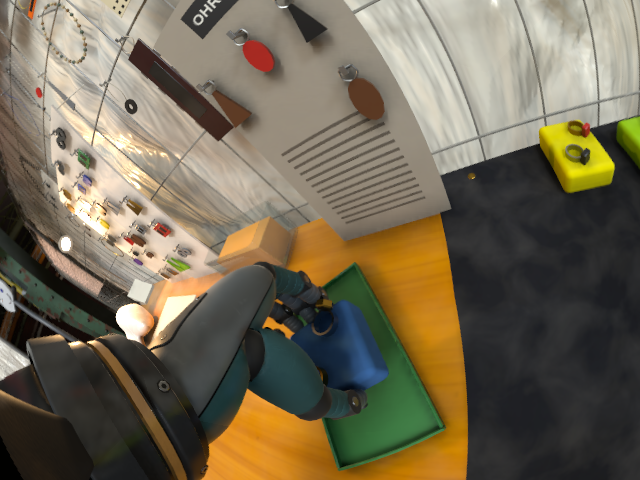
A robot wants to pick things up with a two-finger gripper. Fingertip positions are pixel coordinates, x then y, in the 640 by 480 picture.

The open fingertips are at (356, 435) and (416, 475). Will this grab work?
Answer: No

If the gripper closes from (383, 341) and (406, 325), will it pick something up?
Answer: Yes

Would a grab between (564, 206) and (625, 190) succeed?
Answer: No

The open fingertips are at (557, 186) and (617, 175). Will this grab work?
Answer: Yes

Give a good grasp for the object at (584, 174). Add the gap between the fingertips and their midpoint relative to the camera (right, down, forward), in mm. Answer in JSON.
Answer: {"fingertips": [[553, 187], [619, 172]], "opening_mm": 89, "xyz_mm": [258, -58, 130]}

